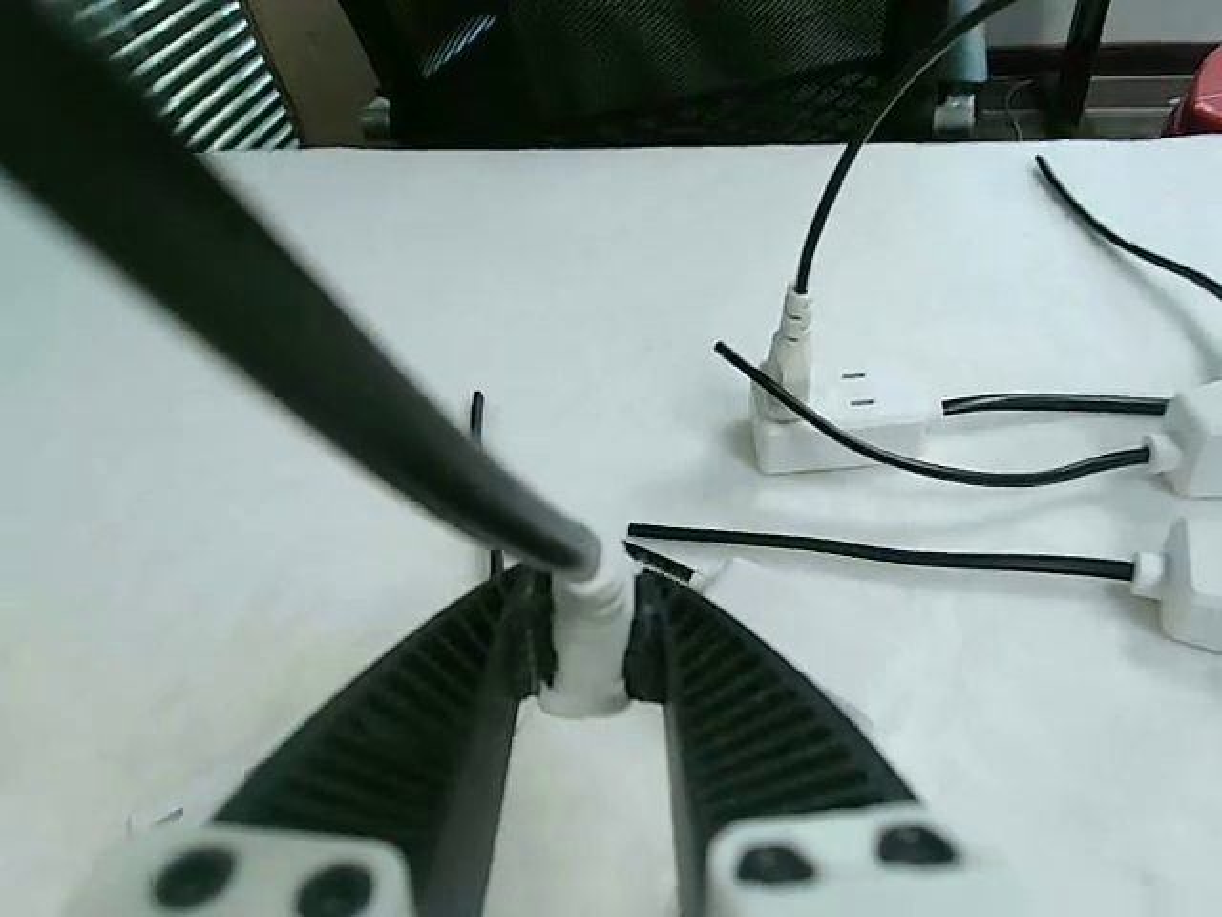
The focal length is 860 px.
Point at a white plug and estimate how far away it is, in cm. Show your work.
Position in the image: (1180, 577)
Edges: (1176, 522), (1176, 639)
Size in pixels = 639 − 522 = 117 px
True size ≈ 3.0 cm
Distance = focal length × true size ÷ size in pixels = 860 × 3.0 ÷ 117 = 22.1 cm
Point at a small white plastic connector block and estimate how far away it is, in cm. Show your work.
Position in the image: (1186, 449)
Edges: (1184, 392), (1184, 495)
Size in pixels = 495 − 392 = 103 px
True size ≈ 2.9 cm
Distance = focal length × true size ÷ size in pixels = 860 × 2.9 ÷ 103 = 24.2 cm
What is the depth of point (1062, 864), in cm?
18.6
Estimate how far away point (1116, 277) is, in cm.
32.4
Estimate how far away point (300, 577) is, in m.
0.259
